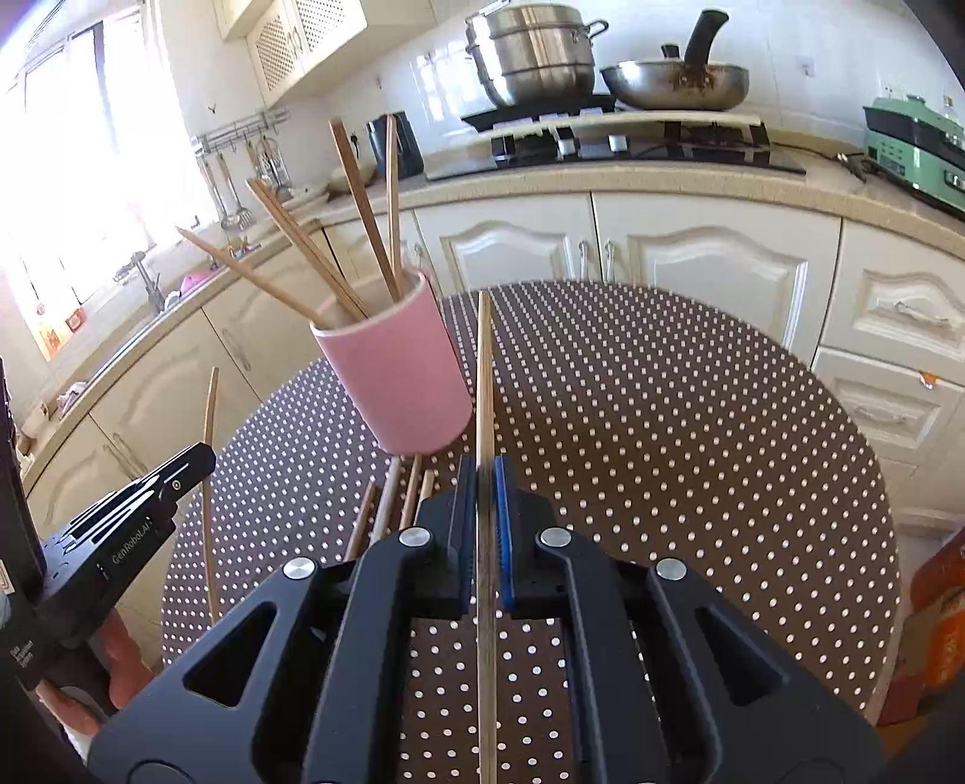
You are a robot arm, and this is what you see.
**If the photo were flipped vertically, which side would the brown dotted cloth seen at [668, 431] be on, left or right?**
right

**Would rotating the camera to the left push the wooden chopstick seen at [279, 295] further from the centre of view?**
no

